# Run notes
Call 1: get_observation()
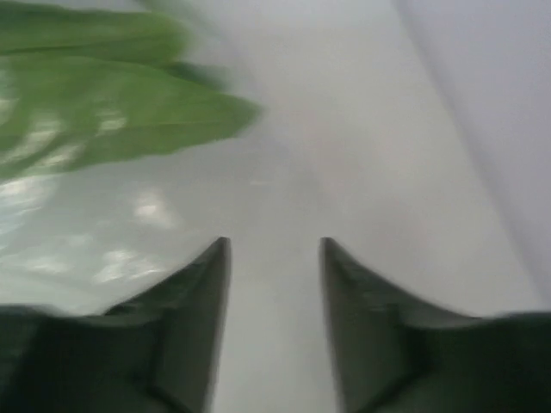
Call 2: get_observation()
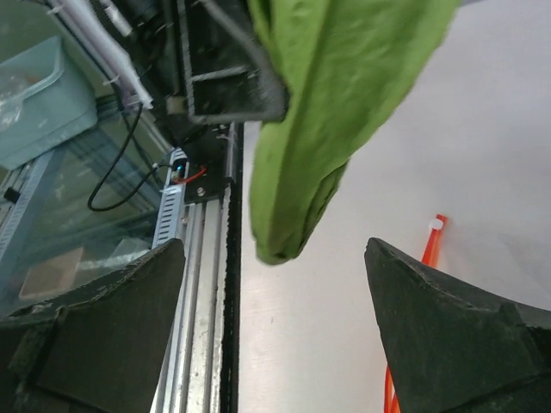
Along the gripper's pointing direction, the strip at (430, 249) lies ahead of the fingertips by 12.6 centimeters.
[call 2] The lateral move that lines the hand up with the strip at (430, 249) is 18.2 centimeters right.
